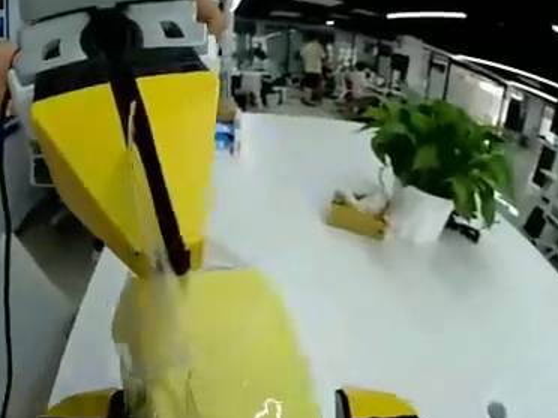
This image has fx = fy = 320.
Along the viewing direction, how far away is the potted plant at (441, 170)? No need to be exact.
The camera's distance to the potted plant at (441, 170) comes out to 57 cm.

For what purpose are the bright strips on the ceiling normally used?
They are normally used to illuminate the room.

Give me the depth of the surface at (264, 99). No need to be exact.
The image puts the surface at (264, 99) at a depth of 548 cm.

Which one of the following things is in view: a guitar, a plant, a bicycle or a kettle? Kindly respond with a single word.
Plant

Q: distance between the white table at (431, 312) and the potted plant at (441, 170)? No need to be exact.
The Euclidean distance from the white table at (431, 312) to the potted plant at (441, 170) measures 27 cm.

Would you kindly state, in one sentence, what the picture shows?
The picture shows yellow gripper parts above a white table bearing a green potted plant and a small yellow box, with people in a large room in the background.

From the viewpoint of this shot, is the surface at (242, 132) under 320 cm away?
yep

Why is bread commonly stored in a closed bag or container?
It is stored in this manner to prevent it from drying out and becoming stale.

